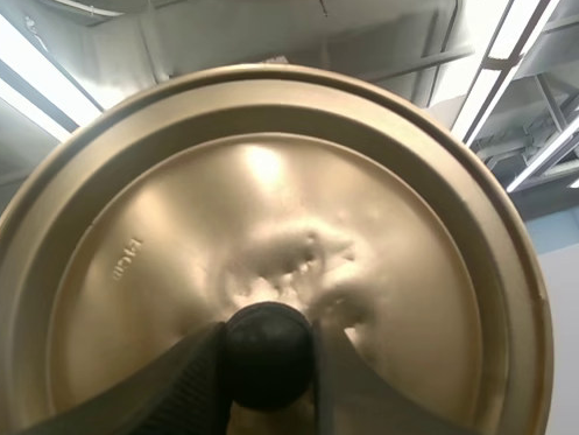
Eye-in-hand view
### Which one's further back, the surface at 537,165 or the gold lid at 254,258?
the surface at 537,165

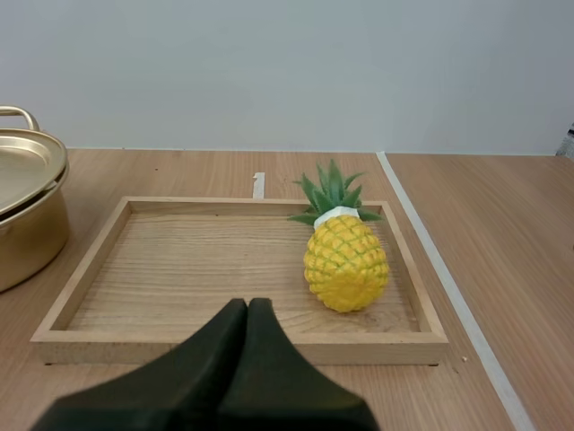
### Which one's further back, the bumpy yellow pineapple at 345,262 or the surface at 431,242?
the surface at 431,242

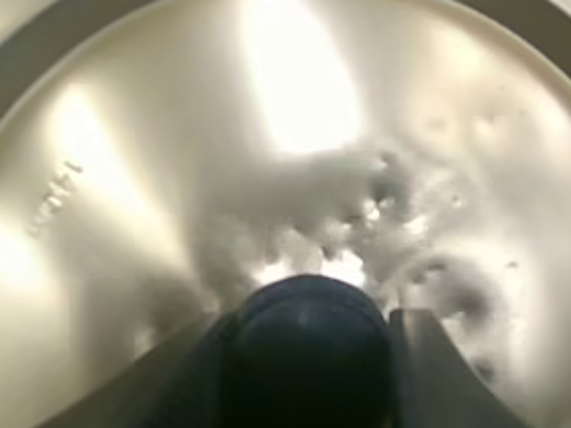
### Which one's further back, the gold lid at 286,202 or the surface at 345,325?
the gold lid at 286,202

